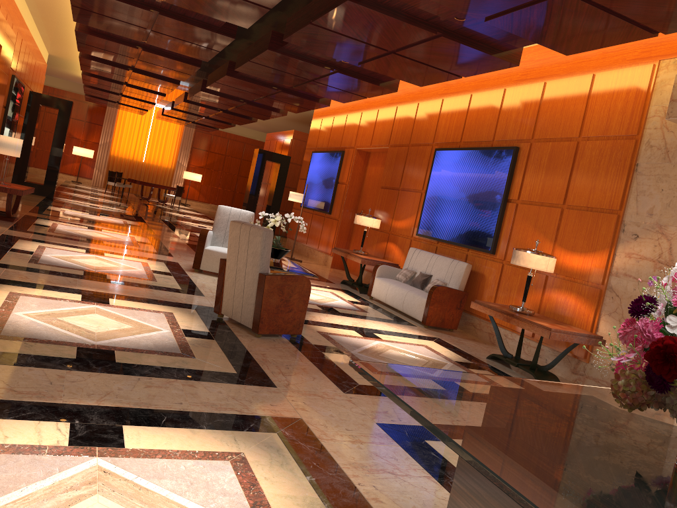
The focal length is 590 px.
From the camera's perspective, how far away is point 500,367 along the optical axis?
622 cm

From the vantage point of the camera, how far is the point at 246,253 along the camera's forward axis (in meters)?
5.28

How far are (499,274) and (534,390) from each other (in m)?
5.55

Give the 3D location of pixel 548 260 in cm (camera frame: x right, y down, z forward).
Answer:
(217, 31, 607)

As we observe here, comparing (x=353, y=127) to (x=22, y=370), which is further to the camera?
(x=353, y=127)

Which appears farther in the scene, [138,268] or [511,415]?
[138,268]

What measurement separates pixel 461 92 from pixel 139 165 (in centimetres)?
2028

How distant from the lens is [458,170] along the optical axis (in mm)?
8812

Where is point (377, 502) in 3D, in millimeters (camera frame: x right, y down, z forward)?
(178, 1232, 2657)

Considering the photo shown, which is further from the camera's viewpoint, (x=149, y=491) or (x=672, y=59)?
(x=672, y=59)

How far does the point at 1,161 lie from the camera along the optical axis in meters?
13.5

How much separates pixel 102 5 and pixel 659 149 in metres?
7.11

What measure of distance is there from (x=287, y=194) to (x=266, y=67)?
976cm

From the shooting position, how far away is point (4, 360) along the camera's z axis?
11.0 ft

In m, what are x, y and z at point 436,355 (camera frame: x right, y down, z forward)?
(1.02, 1.30, 6.10)

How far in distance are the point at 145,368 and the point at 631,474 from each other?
3.01m

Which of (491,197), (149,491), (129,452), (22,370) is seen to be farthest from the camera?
(491,197)

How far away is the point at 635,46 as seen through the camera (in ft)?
20.8

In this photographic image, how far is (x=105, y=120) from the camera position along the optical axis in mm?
25570

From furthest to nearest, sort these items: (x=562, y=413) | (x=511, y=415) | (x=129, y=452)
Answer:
(x=129, y=452) > (x=562, y=413) > (x=511, y=415)

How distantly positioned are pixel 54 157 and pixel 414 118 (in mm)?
9522

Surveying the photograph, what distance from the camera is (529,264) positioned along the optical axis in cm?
608

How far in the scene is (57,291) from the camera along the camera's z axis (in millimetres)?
5268
